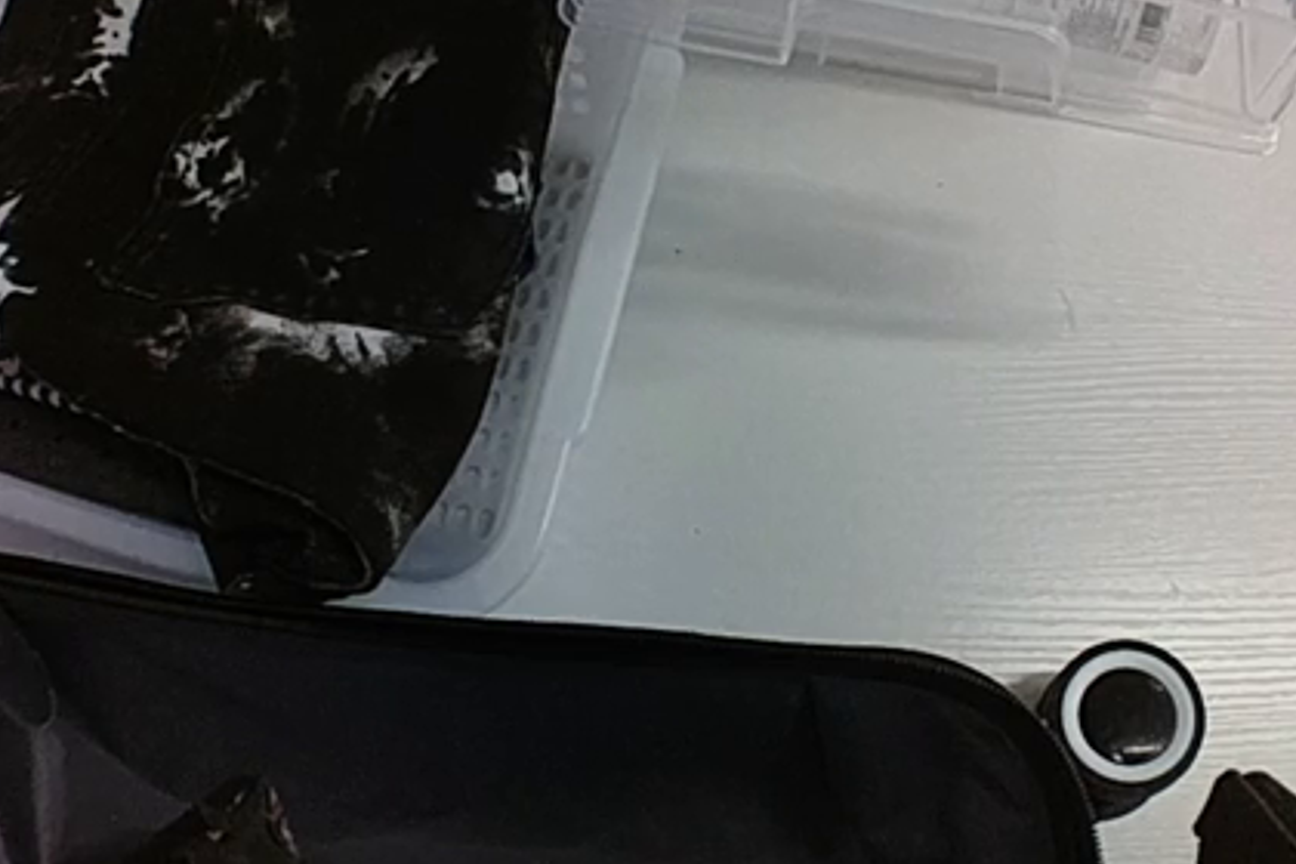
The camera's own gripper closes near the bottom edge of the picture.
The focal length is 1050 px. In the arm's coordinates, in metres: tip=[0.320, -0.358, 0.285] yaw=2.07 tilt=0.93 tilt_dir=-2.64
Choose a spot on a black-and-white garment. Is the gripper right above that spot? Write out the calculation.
Black-and-white garment: pixel (229, 208)
Going straight down, the gripper lands at: (762, 832)
Error right in the image: about -0.174 m
Error up in the image: about 0.182 m
Image right, in the arm's axes = (cos(yaw), sin(yaw)) = (cos(2.07), sin(2.07)) = (-0.479, 0.878)
Image up, in the arm's axes = (-sin(yaw), cos(yaw)) = (-0.878, -0.479)
Move = error right * image right + error up * image up = -0.174 * (-0.479, 0.878) + 0.182 * (-0.878, -0.479) = (-0.076, -0.240) m
New position = tip + move = (0.320, -0.358) + (-0.076, -0.240) = (0.244, -0.598) m
Length of the move = sqrt((-0.076)^2 + (-0.240)^2) = 0.252 m
Lined up (within 0.02 m)? 0.252 >= 0.02, so no
